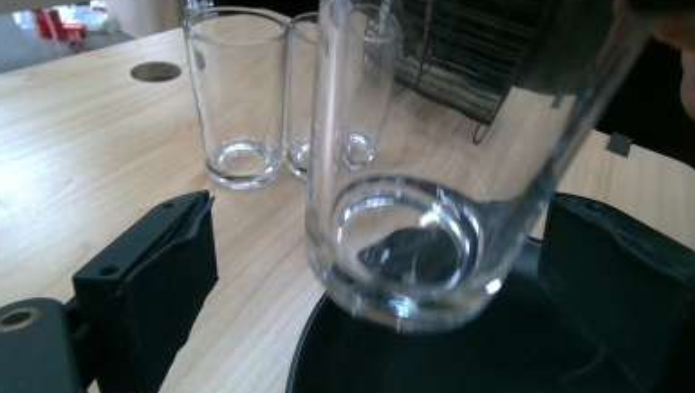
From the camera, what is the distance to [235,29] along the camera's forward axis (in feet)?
0.837

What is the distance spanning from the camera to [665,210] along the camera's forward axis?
344 mm

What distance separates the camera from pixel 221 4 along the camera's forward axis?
4.678 ft

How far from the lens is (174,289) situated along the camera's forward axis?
0.237 ft

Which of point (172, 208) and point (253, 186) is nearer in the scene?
point (172, 208)

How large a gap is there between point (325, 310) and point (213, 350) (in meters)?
0.064

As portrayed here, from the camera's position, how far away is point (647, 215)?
0.334 metres

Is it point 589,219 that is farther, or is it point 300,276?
point 300,276

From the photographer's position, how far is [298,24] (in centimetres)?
25.8

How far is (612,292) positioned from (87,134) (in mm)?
358

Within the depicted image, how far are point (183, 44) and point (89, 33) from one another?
6.510ft

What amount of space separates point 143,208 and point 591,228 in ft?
0.854

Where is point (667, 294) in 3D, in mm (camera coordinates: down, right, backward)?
(16, 51, -63)

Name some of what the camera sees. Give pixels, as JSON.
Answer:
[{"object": "glass", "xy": [430, 181]}]

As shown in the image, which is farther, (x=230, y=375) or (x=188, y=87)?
(x=188, y=87)

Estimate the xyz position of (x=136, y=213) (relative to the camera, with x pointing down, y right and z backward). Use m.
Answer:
(0.011, -0.140, -0.256)

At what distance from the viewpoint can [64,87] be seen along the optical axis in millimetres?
356

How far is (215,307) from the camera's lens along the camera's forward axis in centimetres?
21.4
